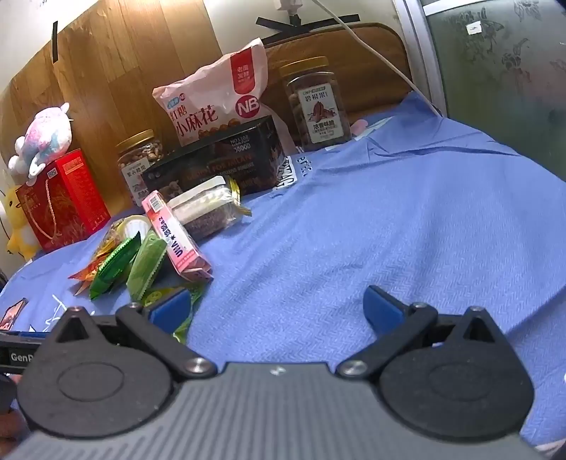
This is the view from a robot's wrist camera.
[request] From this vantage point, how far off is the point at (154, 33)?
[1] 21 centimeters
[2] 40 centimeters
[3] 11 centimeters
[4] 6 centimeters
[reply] 2
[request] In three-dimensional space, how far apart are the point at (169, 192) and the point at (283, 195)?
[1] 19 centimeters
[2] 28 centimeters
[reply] 1
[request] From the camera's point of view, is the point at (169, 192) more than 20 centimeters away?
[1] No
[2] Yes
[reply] 2
